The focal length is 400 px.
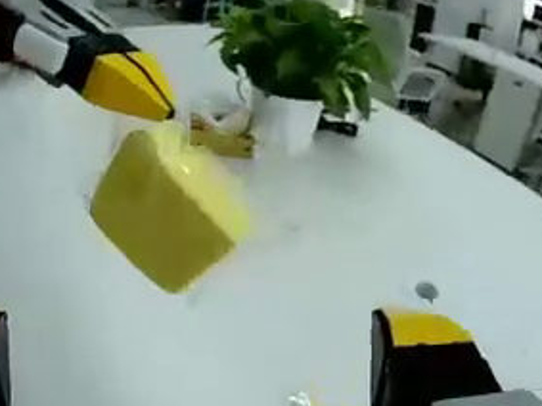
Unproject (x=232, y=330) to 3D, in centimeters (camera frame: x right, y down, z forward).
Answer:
(-4.0, 15.2, 46.4)

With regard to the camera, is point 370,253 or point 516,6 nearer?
point 370,253

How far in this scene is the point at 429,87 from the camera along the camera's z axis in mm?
3102

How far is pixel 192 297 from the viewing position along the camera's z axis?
491 mm

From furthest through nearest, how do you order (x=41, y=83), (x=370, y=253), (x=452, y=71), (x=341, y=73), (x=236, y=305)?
(x=452, y=71) > (x=41, y=83) > (x=341, y=73) > (x=370, y=253) > (x=236, y=305)

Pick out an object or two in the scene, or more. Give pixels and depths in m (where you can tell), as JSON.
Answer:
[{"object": "yellow silicone block", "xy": [169, 203], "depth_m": 0.216}, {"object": "potted plant", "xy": [299, 62], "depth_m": 0.685}, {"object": "white table", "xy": [533, 280]}]

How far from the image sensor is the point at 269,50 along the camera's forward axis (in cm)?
71.6

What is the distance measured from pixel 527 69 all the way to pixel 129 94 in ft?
11.97

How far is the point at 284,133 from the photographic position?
0.81m

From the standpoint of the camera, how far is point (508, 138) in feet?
9.07

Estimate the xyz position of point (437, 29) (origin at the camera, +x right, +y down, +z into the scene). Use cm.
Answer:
(244.0, -227.2, 496.4)

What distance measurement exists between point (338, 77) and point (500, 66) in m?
2.68

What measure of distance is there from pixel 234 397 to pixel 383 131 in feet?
2.78

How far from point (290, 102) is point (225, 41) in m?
0.20

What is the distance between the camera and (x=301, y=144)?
85.8 centimetres

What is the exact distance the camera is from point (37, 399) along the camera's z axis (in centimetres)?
32.4

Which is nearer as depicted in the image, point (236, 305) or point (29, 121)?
point (236, 305)

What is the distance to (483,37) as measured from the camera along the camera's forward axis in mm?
4429
